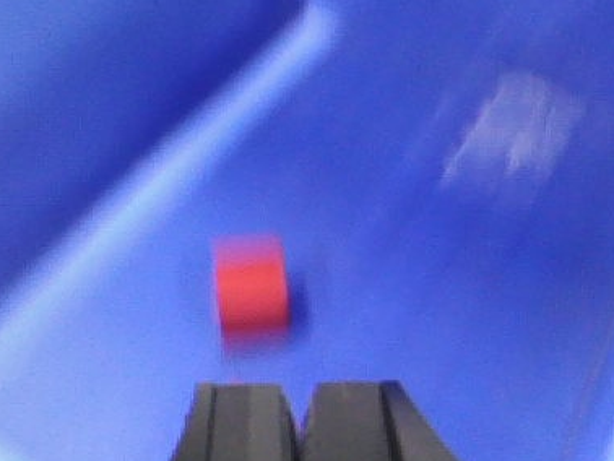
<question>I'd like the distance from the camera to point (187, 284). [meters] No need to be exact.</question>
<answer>about 0.46 m</answer>
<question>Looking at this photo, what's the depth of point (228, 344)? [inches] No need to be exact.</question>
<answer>about 17 in</answer>
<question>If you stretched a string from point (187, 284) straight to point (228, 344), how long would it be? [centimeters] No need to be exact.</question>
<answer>about 5 cm</answer>
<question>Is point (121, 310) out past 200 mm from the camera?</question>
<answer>yep</answer>
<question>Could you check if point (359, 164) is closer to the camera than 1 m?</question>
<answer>yep</answer>
